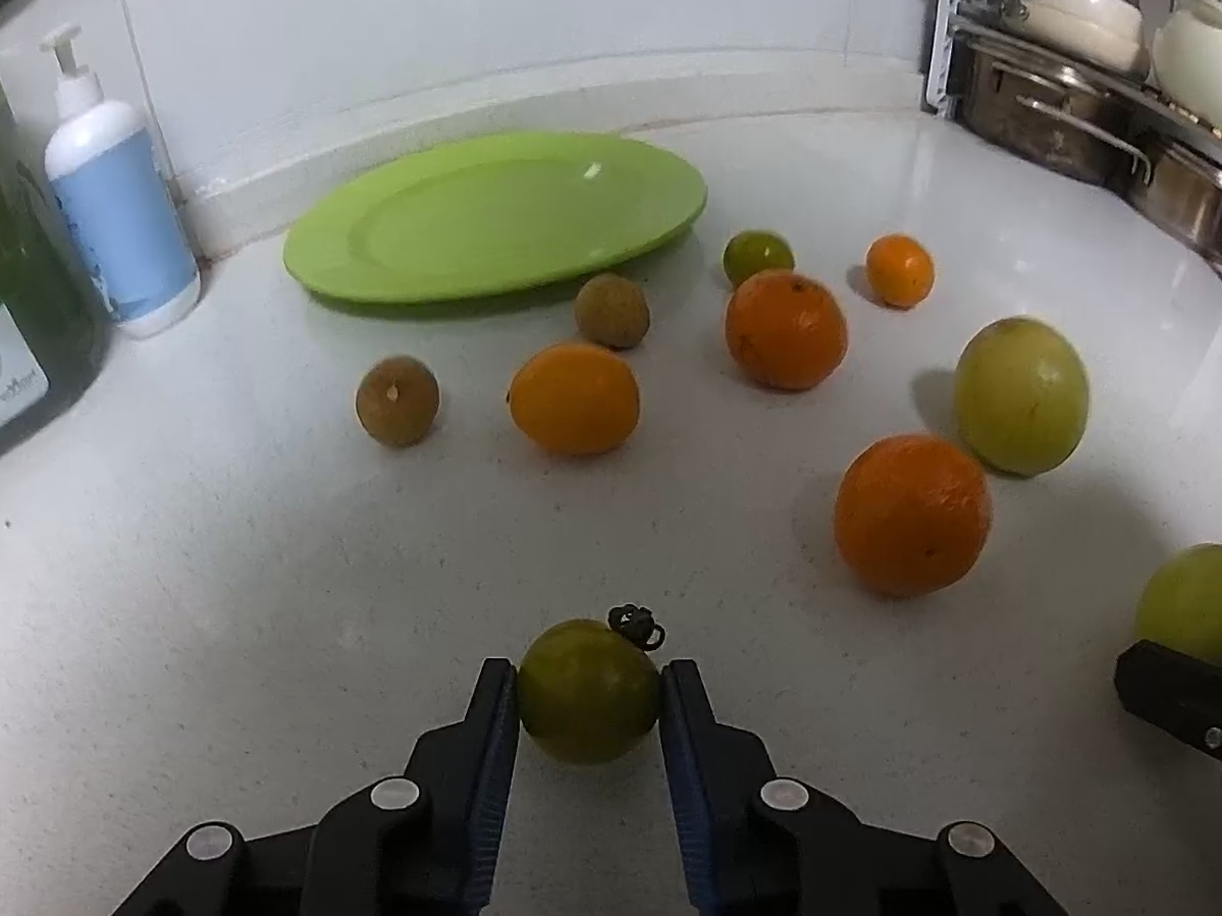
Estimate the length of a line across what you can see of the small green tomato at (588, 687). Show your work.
True size ≈ 2.8 cm
Edges: (585, 765), (592, 620)
Size in pixels = √((592 − 585)² + (765 − 620)²) = 145 px
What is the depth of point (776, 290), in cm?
18.6
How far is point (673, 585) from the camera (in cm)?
15.8
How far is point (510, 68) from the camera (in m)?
0.35
